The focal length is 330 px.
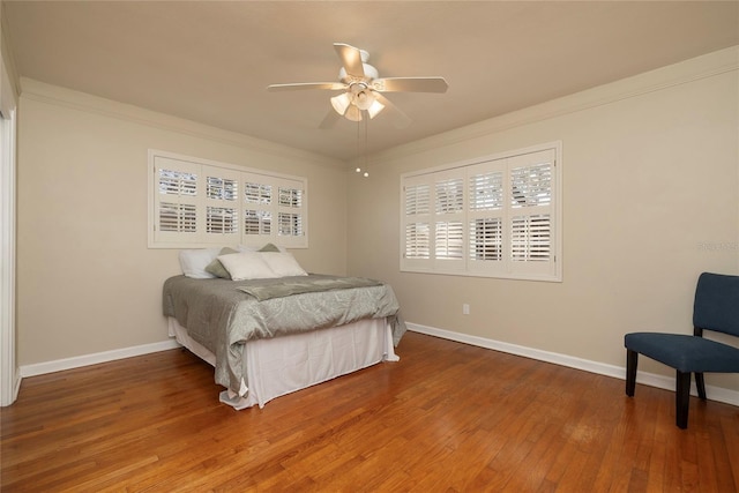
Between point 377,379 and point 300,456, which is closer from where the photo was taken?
point 300,456

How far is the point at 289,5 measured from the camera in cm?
192

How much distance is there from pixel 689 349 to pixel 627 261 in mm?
913

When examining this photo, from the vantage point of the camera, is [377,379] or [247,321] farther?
[377,379]

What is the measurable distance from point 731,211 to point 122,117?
5.25 meters

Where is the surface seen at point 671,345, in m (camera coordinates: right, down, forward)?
(1.96, 0.65, 2.13)

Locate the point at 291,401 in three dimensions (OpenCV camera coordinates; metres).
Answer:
(-0.57, 1.13, 2.40)

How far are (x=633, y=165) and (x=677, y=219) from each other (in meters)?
0.54

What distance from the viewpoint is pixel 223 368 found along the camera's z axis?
7.32 ft

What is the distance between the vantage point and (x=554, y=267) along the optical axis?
3.19m

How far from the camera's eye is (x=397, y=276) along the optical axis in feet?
15.1

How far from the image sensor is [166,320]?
3.54m

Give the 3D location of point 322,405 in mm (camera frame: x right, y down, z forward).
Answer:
(-333, 1134, 2334)

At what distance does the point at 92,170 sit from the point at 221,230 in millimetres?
1309

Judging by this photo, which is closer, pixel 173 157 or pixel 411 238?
pixel 173 157

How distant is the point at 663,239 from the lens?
103 inches

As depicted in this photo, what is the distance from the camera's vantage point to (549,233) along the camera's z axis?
323cm

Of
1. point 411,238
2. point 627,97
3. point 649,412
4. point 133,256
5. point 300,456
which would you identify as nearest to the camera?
point 300,456

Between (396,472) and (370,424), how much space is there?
18.2 inches

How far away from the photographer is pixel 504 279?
3.54 meters

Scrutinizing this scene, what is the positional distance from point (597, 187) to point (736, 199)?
0.85m

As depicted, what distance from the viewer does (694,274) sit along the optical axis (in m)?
2.49

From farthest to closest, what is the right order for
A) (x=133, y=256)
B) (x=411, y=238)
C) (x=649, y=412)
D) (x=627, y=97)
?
(x=411, y=238) → (x=133, y=256) → (x=627, y=97) → (x=649, y=412)
